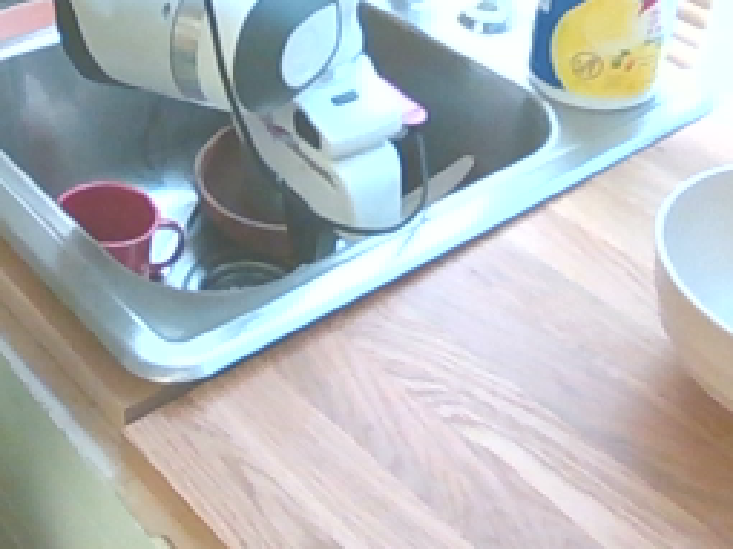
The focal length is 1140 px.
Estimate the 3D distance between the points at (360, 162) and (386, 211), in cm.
4.4
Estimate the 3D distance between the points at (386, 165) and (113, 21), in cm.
21.5
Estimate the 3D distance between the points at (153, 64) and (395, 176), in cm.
19.4
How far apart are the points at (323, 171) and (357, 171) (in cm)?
5.0
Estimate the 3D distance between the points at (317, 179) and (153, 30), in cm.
19.4
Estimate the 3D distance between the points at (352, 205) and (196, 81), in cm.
15.5
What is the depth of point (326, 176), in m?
0.83
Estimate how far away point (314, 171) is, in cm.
83.8
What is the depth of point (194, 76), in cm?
70.4
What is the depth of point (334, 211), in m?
0.83
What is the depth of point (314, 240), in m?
0.90
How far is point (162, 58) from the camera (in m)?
0.71
